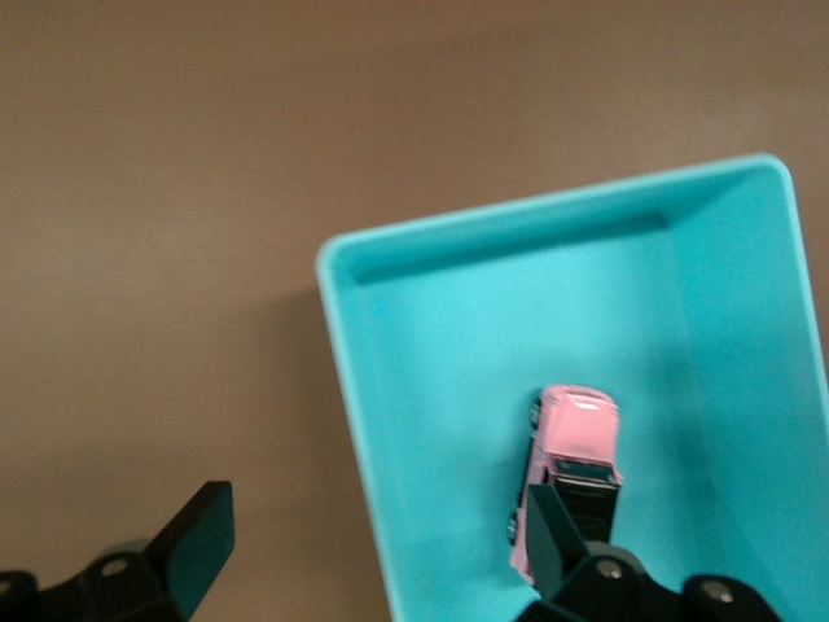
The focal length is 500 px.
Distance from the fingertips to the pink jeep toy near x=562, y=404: 16.1cm.
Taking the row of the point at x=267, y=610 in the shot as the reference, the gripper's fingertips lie above it.
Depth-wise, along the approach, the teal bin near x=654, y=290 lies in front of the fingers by 17.8cm.
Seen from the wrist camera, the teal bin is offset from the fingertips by 17.2cm right.
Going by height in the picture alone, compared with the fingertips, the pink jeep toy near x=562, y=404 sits higher.
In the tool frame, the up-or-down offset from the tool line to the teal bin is 5.4cm up.
